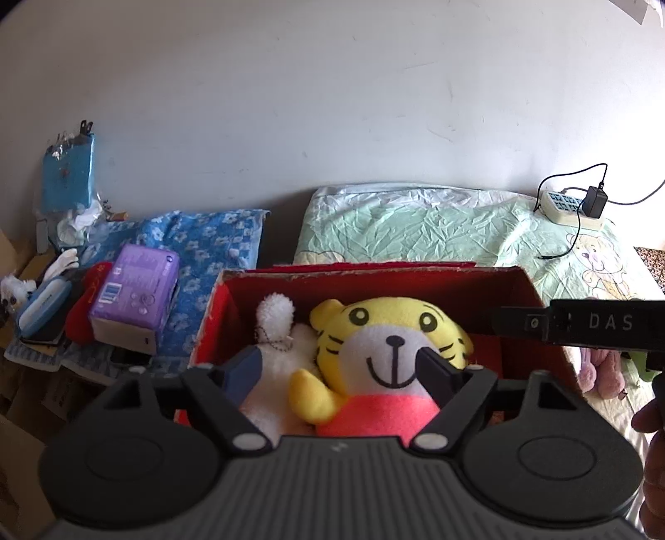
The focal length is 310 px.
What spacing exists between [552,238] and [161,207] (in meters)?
0.889

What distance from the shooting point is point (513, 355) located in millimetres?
267

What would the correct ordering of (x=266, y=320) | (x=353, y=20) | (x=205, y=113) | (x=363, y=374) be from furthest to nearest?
1. (x=205, y=113)
2. (x=353, y=20)
3. (x=266, y=320)
4. (x=363, y=374)

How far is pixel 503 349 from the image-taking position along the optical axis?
28.6 cm

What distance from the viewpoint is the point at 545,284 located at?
16.46 inches

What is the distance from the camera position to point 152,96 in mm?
485

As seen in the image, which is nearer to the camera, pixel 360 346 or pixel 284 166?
pixel 360 346

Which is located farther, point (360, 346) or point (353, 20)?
point (353, 20)

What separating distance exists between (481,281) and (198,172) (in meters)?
0.621

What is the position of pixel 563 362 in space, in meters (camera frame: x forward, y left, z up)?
(0.185, -0.168, -0.065)

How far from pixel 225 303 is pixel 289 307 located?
0.192 ft

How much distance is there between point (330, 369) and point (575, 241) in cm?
55.9

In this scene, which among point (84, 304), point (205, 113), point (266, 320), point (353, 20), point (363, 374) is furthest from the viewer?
point (205, 113)

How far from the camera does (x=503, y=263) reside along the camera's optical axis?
0.453 meters

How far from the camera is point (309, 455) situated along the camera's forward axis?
56 millimetres

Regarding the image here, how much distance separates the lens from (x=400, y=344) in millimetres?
206

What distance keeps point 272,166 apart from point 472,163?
427 mm

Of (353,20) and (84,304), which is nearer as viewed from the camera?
(84,304)

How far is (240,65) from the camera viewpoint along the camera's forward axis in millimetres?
463

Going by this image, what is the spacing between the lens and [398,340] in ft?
0.681

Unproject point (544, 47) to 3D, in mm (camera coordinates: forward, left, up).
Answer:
(386, -401, 456)

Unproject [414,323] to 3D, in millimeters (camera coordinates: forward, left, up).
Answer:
(220, -52, -34)

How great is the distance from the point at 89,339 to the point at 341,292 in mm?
382
